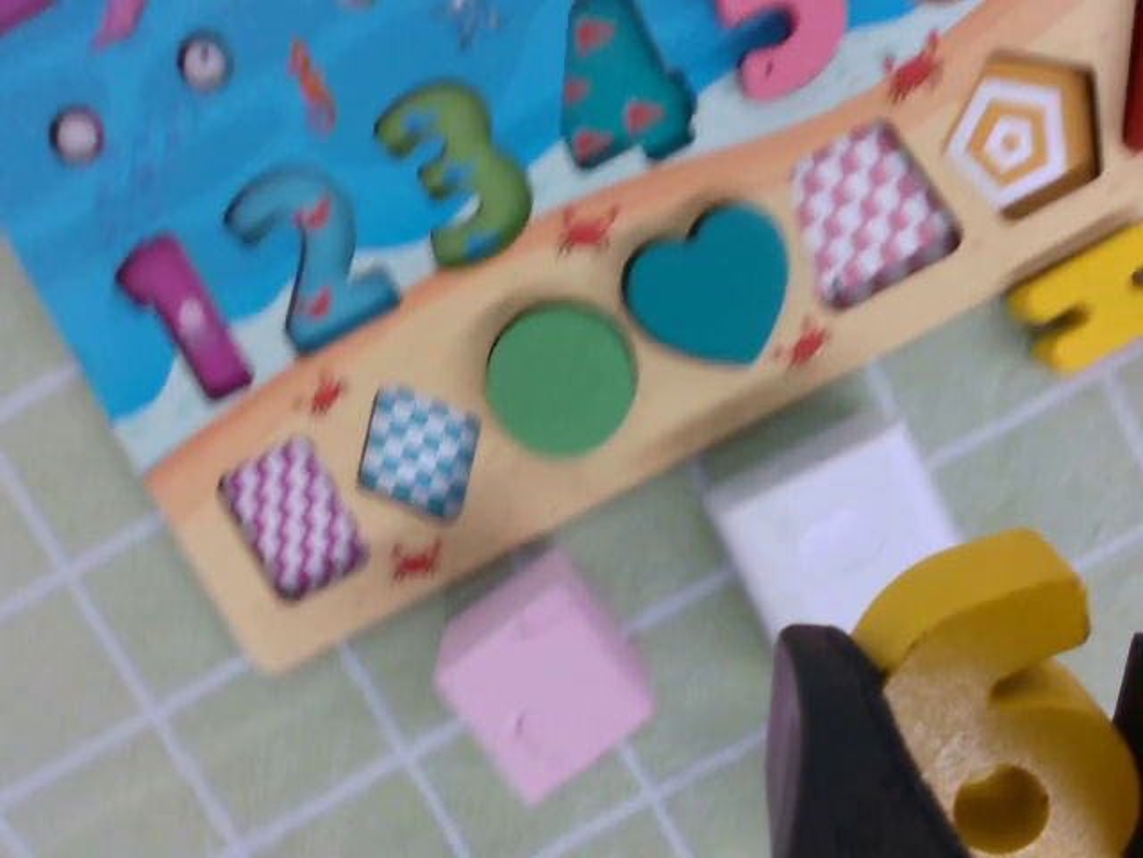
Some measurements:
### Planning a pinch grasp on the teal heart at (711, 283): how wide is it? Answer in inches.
Around 1.4 inches across.

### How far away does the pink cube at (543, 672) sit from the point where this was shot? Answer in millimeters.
Looks like 233 millimeters.

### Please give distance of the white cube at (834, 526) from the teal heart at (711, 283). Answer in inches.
The distance is about 2.4 inches.

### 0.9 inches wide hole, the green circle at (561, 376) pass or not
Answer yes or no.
No.

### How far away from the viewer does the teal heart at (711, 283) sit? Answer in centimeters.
It's roughly 24.7 centimeters from the lens.

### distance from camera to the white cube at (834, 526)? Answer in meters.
Close to 0.238 meters.

